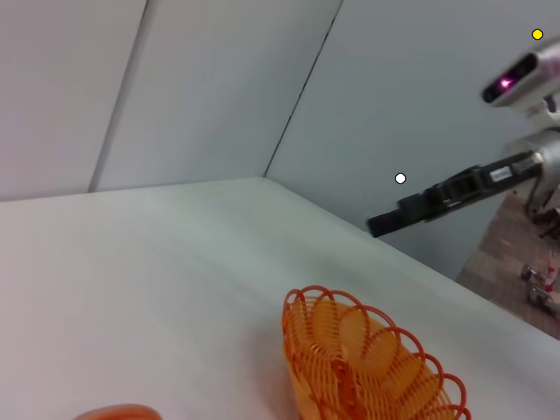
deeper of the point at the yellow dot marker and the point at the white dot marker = point at the white dot marker
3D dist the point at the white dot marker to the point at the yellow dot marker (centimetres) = 26.4
